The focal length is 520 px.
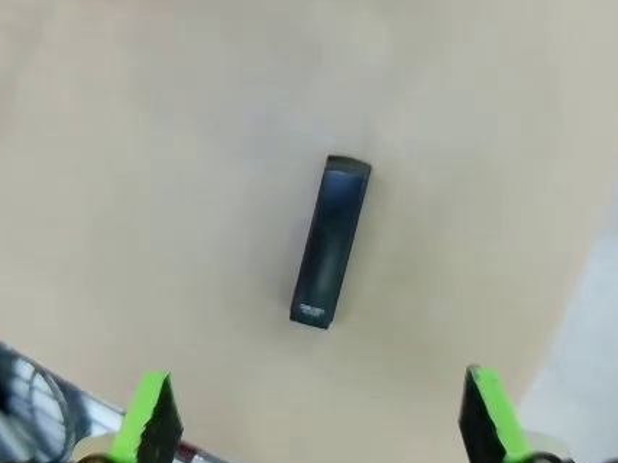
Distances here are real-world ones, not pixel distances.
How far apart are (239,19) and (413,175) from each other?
0.176 m

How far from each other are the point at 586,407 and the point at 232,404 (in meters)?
1.307

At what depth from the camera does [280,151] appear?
1.249 ft

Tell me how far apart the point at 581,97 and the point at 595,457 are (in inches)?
55.33

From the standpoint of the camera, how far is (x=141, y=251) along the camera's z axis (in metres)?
0.397

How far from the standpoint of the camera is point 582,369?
1.306m

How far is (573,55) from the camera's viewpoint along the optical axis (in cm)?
35.5

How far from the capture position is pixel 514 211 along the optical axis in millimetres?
369

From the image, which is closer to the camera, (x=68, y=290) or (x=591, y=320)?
(x=68, y=290)

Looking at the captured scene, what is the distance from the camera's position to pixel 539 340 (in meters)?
0.375

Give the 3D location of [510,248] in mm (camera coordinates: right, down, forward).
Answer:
(149, 13, 372)

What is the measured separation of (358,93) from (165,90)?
147 mm

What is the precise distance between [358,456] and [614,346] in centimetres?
122.5

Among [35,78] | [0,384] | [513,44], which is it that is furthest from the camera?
[0,384]

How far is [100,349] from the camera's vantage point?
1.338ft

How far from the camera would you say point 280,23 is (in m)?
0.373

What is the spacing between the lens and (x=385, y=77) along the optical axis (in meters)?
0.370

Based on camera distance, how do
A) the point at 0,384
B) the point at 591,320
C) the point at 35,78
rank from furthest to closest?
the point at 591,320 → the point at 0,384 → the point at 35,78

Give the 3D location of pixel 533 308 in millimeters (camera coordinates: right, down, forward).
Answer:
(170, 60, 374)

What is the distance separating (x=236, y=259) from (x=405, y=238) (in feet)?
0.413

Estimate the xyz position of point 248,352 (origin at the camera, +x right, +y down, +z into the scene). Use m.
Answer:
(-0.047, 0.093, 0.396)

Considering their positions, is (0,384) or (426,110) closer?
(426,110)
